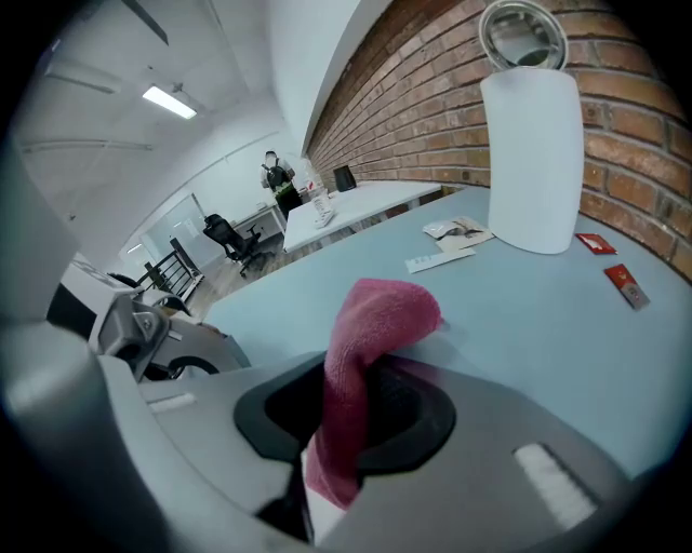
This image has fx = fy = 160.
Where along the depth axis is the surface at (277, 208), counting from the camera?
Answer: about 299.0 cm
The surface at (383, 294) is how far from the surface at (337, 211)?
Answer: about 57.2 cm
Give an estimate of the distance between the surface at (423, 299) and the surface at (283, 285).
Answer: about 24.1 cm
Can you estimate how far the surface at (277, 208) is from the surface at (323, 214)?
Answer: about 301.3 cm
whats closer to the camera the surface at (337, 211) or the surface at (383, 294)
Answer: the surface at (383, 294)
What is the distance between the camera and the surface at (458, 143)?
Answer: about 35.7 cm
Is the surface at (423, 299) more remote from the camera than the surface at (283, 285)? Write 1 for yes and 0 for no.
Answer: 0
